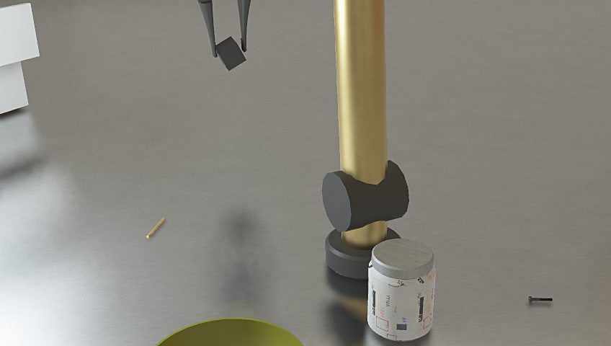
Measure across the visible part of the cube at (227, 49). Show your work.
Actual size ≈ 5.4 cm
Edge pixels: (222, 41), (237, 65)
Size in pixels = √((237 − 222)² + (65 − 41)²) = 28 px
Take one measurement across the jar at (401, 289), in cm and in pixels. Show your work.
Actual size ≈ 7.5 cm
Edge pixels: (368, 287), (433, 292)
Size in pixels = √((433 − 368)² + (292 − 287)²) = 65 px
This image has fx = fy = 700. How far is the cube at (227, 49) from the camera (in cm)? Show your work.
Distance from the camera = focal length × actual size ÷ size in pixels = 700 × 5.4 ÷ 28 = 135.0 cm
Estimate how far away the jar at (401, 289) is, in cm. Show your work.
Distance from the camera = focal length × actual size ÷ size in pixels = 700 × 7.5 ÷ 65 = 80.8 cm
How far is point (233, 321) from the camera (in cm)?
79.2
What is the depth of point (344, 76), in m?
0.876
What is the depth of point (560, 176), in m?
1.247
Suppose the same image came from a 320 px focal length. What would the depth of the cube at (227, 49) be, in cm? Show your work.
Distance from the camera = focal length × actual size ÷ size in pixels = 320 × 5.4 ÷ 28 = 61.7 cm
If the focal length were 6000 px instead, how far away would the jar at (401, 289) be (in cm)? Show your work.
Distance from the camera = focal length × actual size ÷ size in pixels = 6000 × 7.5 ÷ 65 = 692.3 cm
